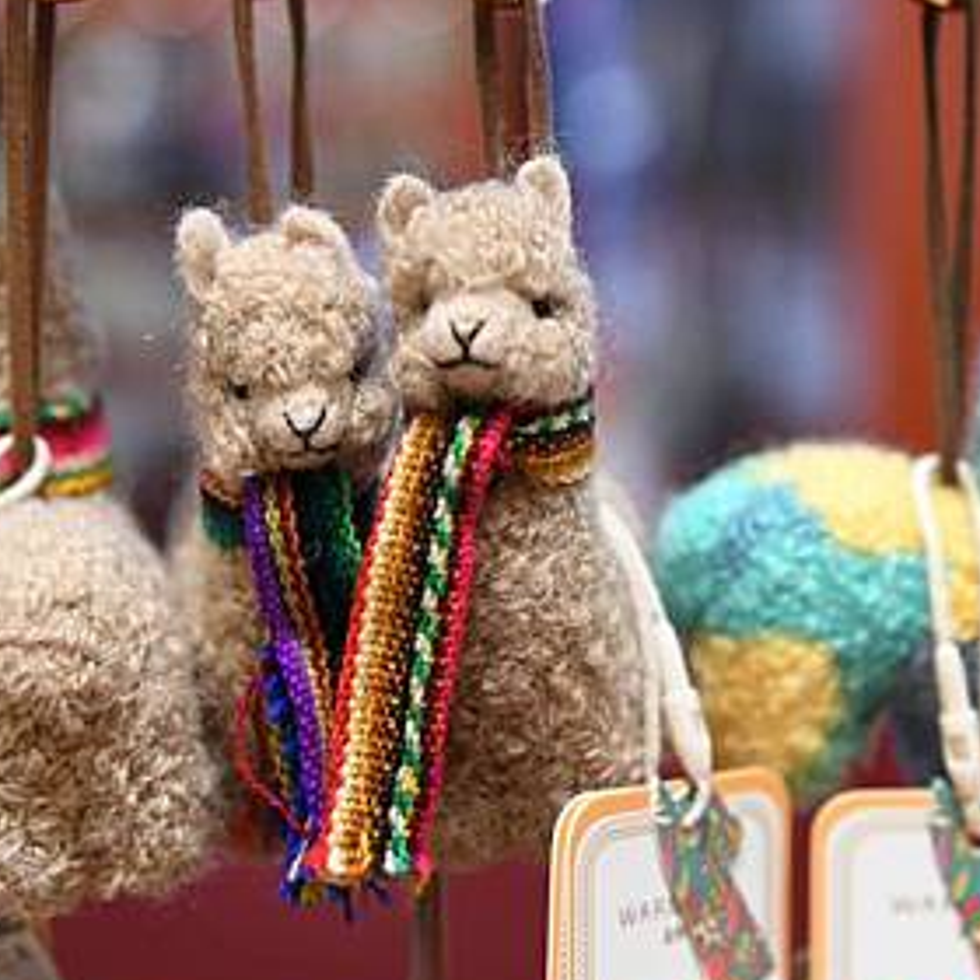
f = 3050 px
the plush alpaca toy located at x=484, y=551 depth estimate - 416 mm
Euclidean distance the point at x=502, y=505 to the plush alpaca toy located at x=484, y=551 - 7 mm
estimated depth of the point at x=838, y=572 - 455 mm
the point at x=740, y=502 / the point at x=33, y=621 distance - 111 mm
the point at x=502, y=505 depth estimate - 415 mm
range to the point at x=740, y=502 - 461 mm
